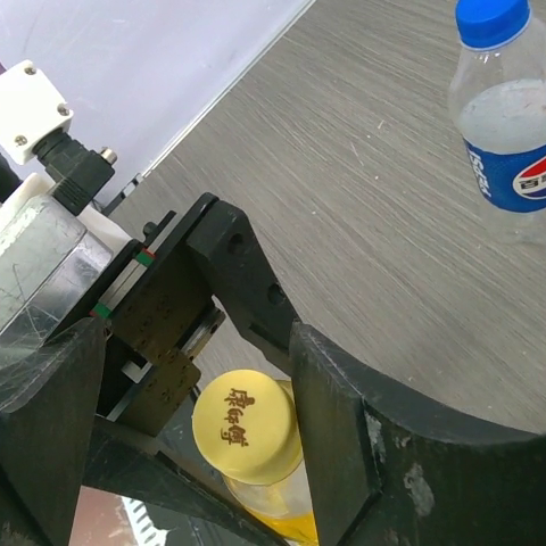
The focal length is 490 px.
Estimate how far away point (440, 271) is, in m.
0.430
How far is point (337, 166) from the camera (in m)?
0.539
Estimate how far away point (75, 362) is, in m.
0.116
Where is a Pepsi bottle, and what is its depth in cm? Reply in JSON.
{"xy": [507, 88], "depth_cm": 25.9}
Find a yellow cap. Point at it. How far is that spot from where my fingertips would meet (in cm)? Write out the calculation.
Where the fingertips would meet: at (193, 330), depth ≈ 14.9 cm
Yellow cap: at (242, 420), depth ≈ 13.7 cm
Forward = object depth − fingertip depth = 13.7 − 14.9 = -1.2 cm
Right of the fingertips ≈ 1.4 cm
Down from the fingertips ≈ 2.4 cm
Straight-line distance = √(forward² + right² + down²) = √((-1.2)² + 1.4² + 2.4²) = 3.0 cm
